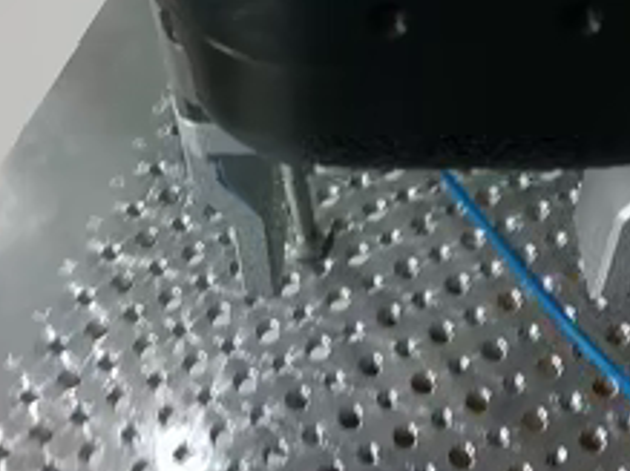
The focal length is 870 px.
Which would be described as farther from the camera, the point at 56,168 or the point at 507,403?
the point at 56,168

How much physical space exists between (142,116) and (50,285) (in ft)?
0.265

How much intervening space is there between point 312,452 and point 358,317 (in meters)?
0.051

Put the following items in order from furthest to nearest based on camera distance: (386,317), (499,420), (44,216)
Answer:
(44,216) > (386,317) > (499,420)

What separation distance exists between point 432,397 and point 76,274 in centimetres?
14.2

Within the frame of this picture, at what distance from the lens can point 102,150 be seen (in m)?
0.363

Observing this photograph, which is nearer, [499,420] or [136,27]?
[499,420]

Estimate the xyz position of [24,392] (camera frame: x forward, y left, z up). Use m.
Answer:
(0.319, 0.103, -0.056)

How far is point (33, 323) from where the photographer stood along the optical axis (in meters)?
0.331

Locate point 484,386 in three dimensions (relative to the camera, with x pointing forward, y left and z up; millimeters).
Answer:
(301, -59, -53)

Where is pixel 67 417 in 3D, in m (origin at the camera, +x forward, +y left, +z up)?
(0.313, 0.086, -0.064)

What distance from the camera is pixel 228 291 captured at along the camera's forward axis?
1.074 feet

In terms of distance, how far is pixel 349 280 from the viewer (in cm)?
32.5

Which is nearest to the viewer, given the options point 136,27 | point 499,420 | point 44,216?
point 499,420

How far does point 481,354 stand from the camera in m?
0.307

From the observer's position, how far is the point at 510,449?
29.1 centimetres

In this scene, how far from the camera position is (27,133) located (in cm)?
37.1

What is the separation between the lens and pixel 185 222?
1.130 ft

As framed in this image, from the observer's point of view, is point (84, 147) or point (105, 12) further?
point (105, 12)

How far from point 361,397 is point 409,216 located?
0.073m

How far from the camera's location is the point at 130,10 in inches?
15.61

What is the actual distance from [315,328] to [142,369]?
0.208ft
